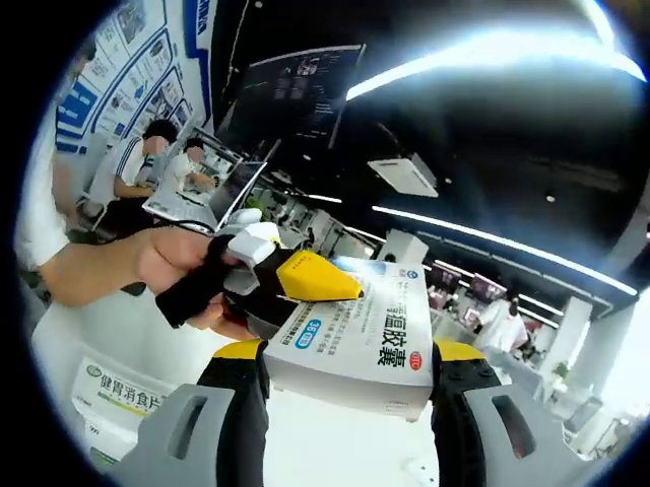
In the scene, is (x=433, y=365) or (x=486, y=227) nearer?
(x=433, y=365)

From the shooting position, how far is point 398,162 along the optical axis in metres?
2.95

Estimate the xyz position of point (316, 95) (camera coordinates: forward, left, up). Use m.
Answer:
(0.529, 0.090, 0.457)

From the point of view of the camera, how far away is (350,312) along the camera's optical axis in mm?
119

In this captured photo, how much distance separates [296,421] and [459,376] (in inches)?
12.43

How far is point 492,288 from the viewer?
2.57 m

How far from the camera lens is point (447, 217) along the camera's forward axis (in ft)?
13.29

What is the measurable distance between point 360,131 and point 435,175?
135.8 centimetres

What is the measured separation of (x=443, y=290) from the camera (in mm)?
3265

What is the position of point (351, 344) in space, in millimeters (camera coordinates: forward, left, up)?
(96, -3, -47)

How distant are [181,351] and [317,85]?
2.430ft

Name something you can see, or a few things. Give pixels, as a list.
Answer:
- bench [335,446]

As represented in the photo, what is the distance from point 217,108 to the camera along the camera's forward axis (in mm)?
3393

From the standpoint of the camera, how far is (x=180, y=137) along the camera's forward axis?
282.2 centimetres

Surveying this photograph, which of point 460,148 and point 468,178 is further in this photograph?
point 468,178

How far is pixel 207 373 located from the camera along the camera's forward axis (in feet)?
0.20

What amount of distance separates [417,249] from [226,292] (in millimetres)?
5755

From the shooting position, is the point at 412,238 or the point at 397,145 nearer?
the point at 397,145
